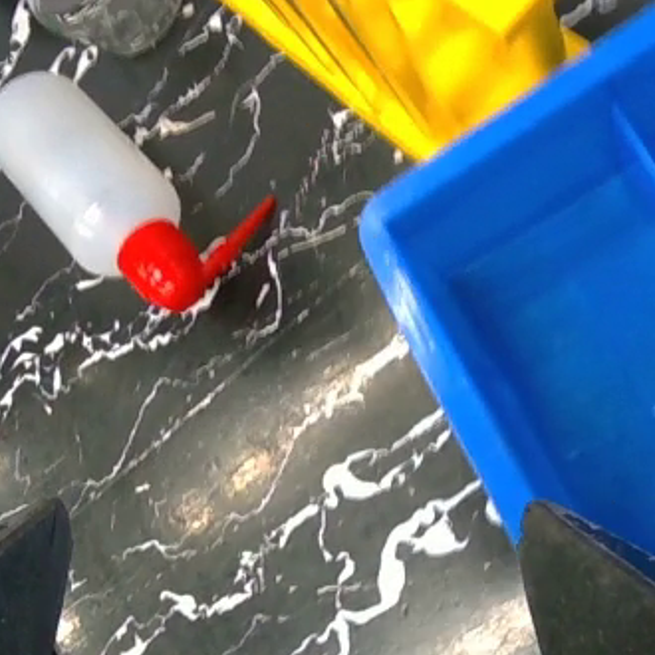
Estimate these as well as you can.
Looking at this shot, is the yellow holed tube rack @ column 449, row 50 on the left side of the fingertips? No.
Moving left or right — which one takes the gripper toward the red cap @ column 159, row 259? Left.
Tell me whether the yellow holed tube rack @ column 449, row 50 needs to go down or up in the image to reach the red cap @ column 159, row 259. Down.
